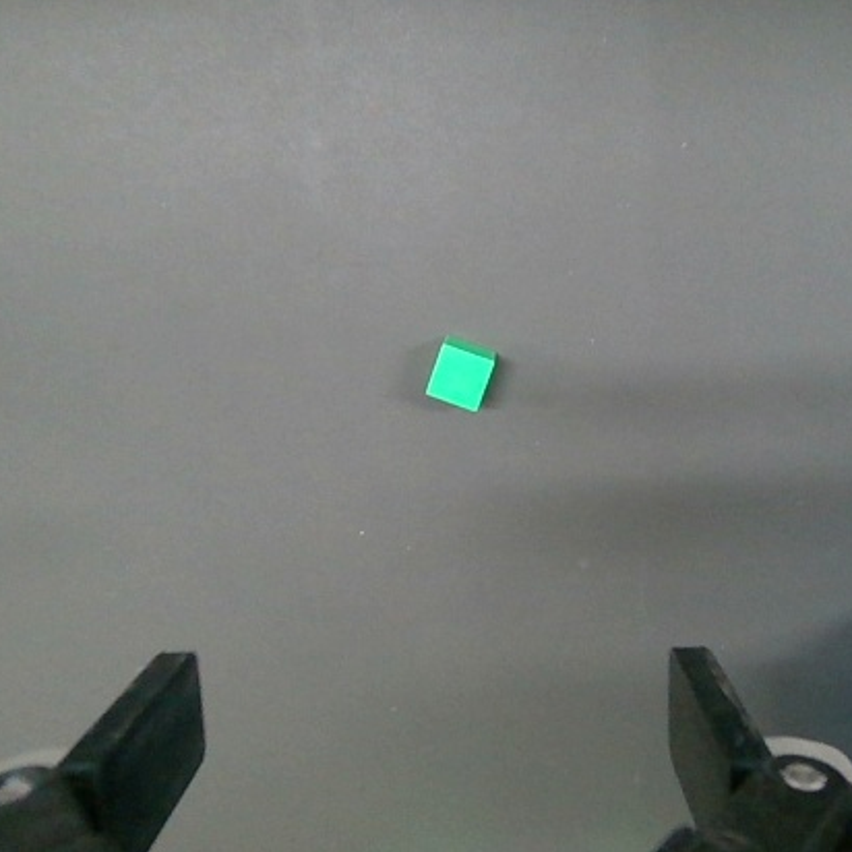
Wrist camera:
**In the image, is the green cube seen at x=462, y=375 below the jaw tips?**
no

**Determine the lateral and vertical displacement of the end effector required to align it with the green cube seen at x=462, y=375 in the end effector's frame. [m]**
0.007 m to the left, 0.047 m up

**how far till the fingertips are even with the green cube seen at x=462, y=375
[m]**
0.351 m

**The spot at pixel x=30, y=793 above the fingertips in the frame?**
no

